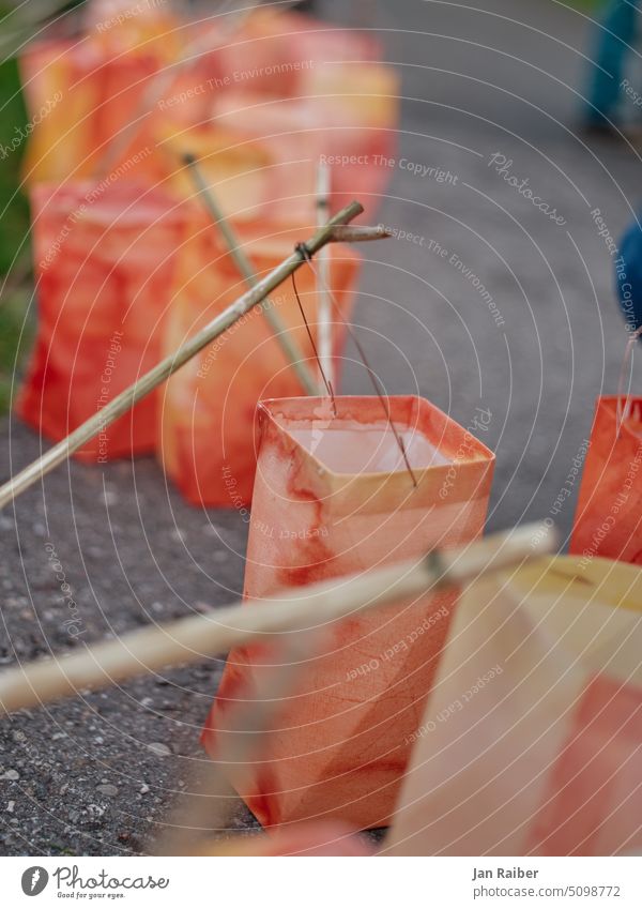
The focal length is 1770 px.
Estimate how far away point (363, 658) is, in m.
1.037
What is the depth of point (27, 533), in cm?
141.9
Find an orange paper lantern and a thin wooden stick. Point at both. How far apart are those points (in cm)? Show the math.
Orange paper lantern: at (335, 538), depth ≈ 101.4 cm
Thin wooden stick: at (251, 277), depth ≈ 127.6 cm
Gap across the image ≈ 18.4 cm
Depth gap = 127.6 - 101.4 = 26.2 cm
Distance = sqrt(gap across the image^2 + depth gap^2) = sqrt(18.4^2 + 26.2^2) = 32.0 cm
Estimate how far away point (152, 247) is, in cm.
152.9
